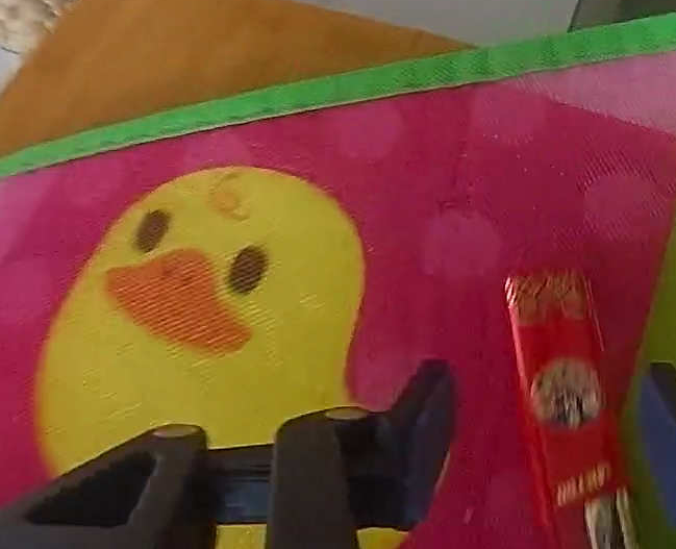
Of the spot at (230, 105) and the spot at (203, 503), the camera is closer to the spot at (203, 503).
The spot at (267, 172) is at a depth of 24 cm.
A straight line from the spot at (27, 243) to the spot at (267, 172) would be 8 cm long.
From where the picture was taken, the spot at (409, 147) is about 23 cm away.
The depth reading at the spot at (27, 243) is 24 cm.
